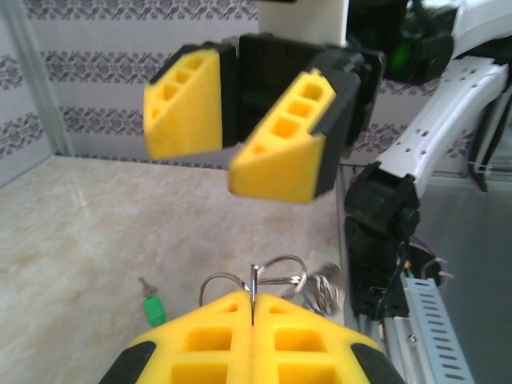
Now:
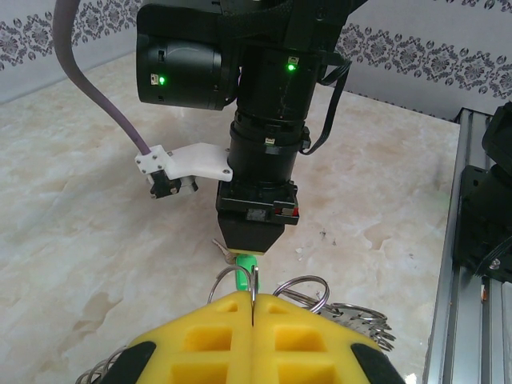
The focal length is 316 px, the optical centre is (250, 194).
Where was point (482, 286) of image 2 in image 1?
[380, 325]
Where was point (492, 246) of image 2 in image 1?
[379, 289]
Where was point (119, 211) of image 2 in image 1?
[25, 368]
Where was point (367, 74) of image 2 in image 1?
hidden
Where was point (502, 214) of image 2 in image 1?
[377, 258]
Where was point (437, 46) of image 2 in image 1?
hidden
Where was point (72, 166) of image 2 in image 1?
out of view
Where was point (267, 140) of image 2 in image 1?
moved
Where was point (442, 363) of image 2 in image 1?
out of view
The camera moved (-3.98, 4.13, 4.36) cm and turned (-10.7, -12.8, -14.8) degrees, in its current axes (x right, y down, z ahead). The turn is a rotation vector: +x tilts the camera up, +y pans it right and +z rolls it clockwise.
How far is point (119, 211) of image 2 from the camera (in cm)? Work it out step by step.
In image 1: (25, 368)
Lens distortion: small
With the camera's turn undone = (25, 368) rotated by (10.7, 12.8, 14.8) degrees = (105, 240)
Parallax in y = 240 - 211 = 29 px
Pixels from centre = 240 - 194 = 46 px
Depth = (focal length × move down - pixels from centre × move ahead) / parallax = (316 × 4.13 - 46 × 4.36) / 29 = (1305.08 - 200.56) / 29 = 1104.52 / 29 = 38.1 cm
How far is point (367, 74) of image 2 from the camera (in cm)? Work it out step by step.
In image 1: hidden, so can't triangulate
Depth by eye ≈ 67.0 cm
